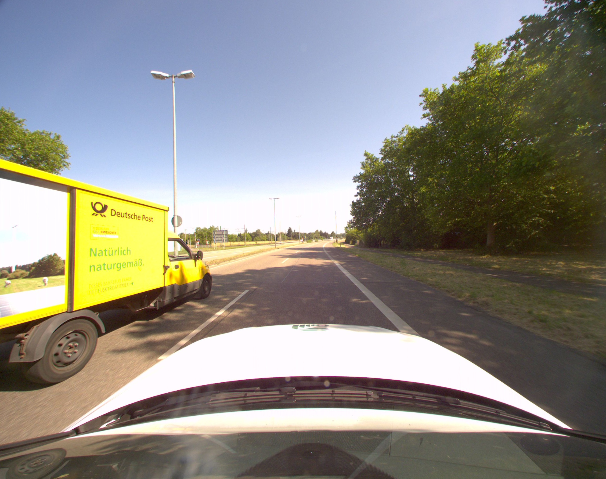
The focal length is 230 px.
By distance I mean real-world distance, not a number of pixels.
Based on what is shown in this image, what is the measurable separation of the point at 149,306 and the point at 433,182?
2530cm

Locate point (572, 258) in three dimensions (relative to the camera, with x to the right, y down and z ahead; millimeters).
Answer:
(17415, 1323, 14885)

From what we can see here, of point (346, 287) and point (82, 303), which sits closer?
point (82, 303)

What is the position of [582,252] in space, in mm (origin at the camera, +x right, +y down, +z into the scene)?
(22231, 1161, 18283)

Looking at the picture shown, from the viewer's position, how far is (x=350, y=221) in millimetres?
35404

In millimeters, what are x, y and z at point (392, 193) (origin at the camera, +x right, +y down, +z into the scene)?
(10815, -5617, 28676)

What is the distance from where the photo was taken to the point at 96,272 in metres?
2.88

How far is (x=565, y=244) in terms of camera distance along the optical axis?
2603cm

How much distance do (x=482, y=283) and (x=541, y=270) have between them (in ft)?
18.7

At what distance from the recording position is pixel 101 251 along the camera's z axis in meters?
2.96

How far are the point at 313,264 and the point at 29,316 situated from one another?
12.2 meters

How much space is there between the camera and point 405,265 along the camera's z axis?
12.9 meters

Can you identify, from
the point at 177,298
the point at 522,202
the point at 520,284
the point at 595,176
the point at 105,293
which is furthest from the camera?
the point at 522,202

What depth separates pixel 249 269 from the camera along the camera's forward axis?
12.0m

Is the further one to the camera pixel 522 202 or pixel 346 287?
pixel 522 202

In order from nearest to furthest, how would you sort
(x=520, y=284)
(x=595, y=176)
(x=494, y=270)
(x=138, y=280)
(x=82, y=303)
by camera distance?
(x=82, y=303)
(x=138, y=280)
(x=520, y=284)
(x=595, y=176)
(x=494, y=270)

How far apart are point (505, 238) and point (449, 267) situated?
12.3 m

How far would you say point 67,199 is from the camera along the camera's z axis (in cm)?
254

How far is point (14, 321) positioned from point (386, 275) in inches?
366

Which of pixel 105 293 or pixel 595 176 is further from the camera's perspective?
pixel 595 176

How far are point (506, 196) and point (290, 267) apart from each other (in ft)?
56.4

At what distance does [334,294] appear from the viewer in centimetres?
622

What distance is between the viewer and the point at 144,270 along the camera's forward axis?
3.84 meters
